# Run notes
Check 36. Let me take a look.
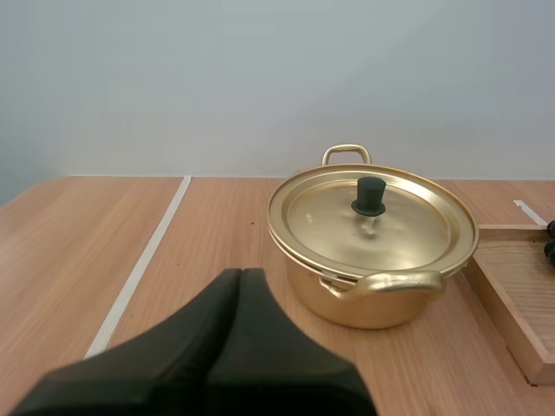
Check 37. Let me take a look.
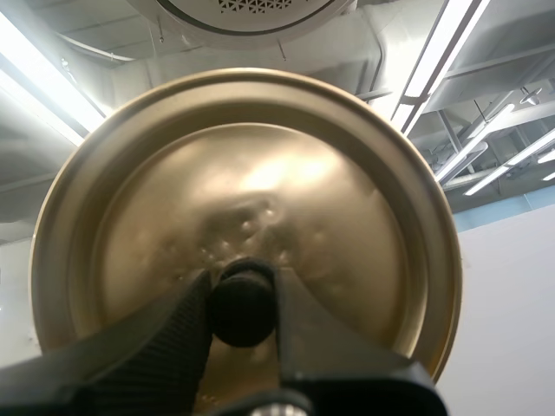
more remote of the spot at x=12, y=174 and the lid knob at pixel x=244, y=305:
the spot at x=12, y=174
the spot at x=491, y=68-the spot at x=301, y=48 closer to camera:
the spot at x=301, y=48
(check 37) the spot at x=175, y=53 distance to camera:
193.7 centimeters
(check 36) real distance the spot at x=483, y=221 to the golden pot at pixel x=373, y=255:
23.9 centimeters
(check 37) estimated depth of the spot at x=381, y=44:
189.1 centimeters
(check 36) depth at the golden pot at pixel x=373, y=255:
23.9 centimeters
